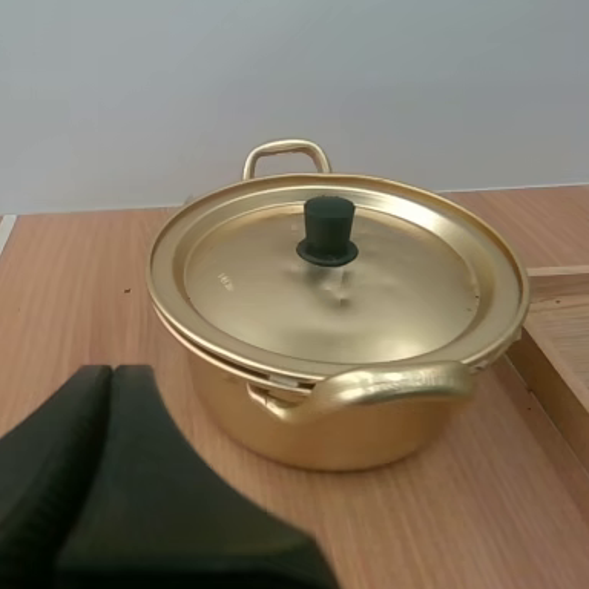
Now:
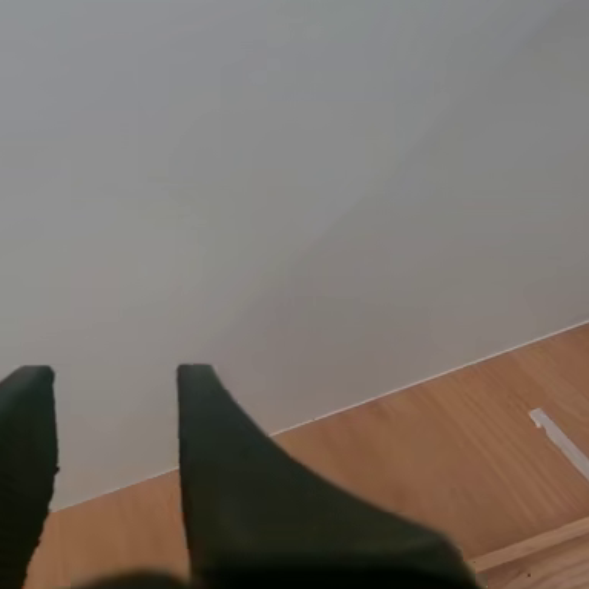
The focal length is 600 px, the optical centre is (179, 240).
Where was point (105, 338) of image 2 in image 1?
out of view
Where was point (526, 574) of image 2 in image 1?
[554, 301]
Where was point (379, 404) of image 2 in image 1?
hidden
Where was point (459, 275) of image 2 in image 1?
[546, 37]
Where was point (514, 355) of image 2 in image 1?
[588, 187]
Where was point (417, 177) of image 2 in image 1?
out of view
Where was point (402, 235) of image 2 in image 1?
out of view
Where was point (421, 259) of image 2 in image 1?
out of view
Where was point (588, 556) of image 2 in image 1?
out of view
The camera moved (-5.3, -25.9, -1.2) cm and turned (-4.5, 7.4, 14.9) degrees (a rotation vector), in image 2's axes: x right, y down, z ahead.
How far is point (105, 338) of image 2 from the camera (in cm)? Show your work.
In image 1: out of view, so can't triangulate
Depth ≈ 38.7 cm
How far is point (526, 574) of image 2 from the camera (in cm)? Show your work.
In image 1: (554, 301)
Lens distortion: small
Corrected for the turn = (554, 301) rotated by (4.5, -7.4, -14.9) degrees = (452, 169)
Shift in y = 169 - 574 = -405 px
Pixels from centre = 169 - 240 = -71 px
Depth = (focal length × move down - pixels from centre × move ahead) / shift = (600 × (-25.9) - (-71) × (-1.2)) / (-405) = (-15540 - 85.2) / (-405) = -15625.2 / (-405) = 38.6 cm
